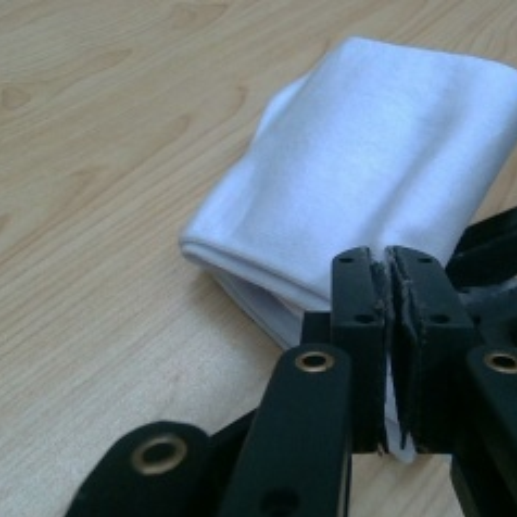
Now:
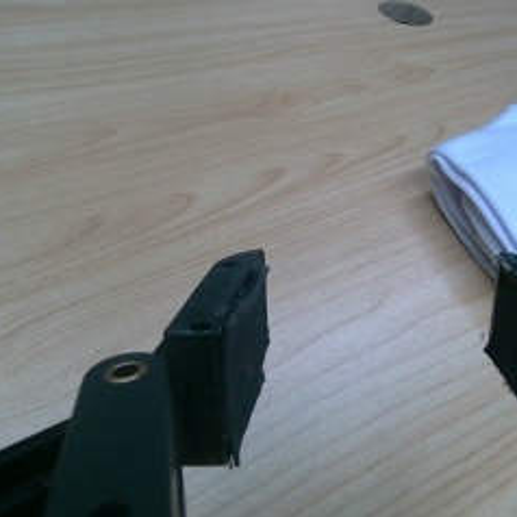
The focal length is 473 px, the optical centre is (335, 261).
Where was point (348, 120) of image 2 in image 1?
[107, 109]
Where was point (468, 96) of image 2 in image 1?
[275, 34]
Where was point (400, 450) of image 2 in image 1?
out of view
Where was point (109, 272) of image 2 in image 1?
out of view
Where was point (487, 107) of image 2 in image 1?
[302, 44]
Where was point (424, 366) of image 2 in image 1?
hidden
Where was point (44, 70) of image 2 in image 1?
out of view
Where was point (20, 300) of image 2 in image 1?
out of view
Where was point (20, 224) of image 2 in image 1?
out of view
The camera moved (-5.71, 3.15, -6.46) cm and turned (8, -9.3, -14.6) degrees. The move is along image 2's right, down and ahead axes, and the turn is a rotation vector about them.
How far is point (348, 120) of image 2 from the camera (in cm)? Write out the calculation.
Match in image 1: (107, 109)
Lens distortion: small
Corrected for the turn = (107, 109) rotated by (-8, 9.3, 14.6) degrees = (234, 147)
Parallax in x = 234 - 348 = -114 px
Pixels from centre = 234 - 335 = -101 px
Depth = (focal length * move right - pixels from centre * move ahead) / parallax = (473 * (-5.71) - (-101) * (-6.46)) / (-114) = (-2700.83 - 652.46) / (-114) = -3353.29 / (-114) = 29.4 cm
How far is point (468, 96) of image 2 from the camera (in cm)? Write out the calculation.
Match in image 1: (275, 34)
Lens distortion: small
Corrected for the turn = (275, 34) rotated by (-8, 9.3, 14.6) degrees = (400, 112)
Parallax in x = 400 - 468 = -68 px
Pixels from centre = 400 - 335 = 65 px
Depth = (focal length * move right - pixels from centre * move ahead) / parallax = (473 * (-5.71) - 65 * (-6.46)) / (-68) = (-2700.83 - (-419.9)) / (-68) = -2280.93 / (-68) = 33.5 cm
